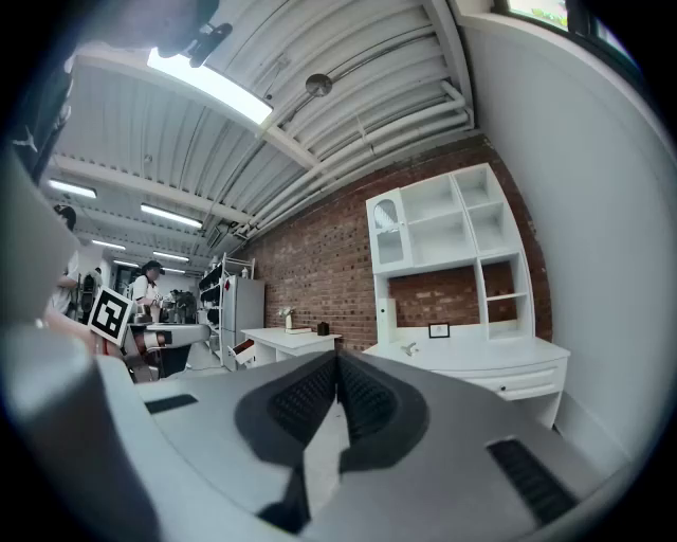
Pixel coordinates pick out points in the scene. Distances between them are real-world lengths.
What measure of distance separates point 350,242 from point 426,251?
0.82m

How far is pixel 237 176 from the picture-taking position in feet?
6.47

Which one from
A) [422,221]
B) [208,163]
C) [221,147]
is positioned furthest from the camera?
[208,163]

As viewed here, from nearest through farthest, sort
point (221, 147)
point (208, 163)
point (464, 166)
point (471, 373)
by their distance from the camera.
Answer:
point (471, 373), point (464, 166), point (221, 147), point (208, 163)

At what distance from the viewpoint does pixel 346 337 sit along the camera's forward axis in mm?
1590

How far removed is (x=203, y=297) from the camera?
2976 mm

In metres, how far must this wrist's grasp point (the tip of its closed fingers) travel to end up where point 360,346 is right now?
1.55

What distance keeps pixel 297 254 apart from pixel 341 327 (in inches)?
48.38

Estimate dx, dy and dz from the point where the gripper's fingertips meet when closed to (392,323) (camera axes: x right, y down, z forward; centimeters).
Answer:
(39.5, 32.7, 104.1)

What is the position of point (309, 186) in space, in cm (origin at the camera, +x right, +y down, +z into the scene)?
(-41.9, -112.3, 190.3)

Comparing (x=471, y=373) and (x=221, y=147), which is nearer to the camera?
(x=471, y=373)

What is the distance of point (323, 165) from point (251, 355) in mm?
2300

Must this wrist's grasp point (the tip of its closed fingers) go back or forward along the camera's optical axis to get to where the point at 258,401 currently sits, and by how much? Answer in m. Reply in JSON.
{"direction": "back", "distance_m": 0.060}

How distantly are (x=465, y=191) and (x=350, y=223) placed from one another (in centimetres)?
119.8

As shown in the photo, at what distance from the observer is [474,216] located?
35.61 inches

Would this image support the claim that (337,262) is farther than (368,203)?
Yes

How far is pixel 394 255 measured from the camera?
110.5 centimetres

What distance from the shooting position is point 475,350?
647 mm

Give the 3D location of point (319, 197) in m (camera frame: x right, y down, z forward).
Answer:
(-0.316, -1.106, 2.185)

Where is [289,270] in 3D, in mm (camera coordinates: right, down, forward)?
(-786, -41, 2325)

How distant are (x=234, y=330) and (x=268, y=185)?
2301mm

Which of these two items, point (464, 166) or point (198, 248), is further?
point (198, 248)

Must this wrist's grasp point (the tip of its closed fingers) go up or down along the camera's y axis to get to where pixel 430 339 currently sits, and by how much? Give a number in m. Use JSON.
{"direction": "down", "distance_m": 0.436}

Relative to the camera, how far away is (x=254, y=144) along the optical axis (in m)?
1.34

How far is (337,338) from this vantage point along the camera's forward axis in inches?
64.91

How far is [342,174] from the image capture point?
1780mm

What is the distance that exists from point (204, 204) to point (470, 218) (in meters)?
3.73
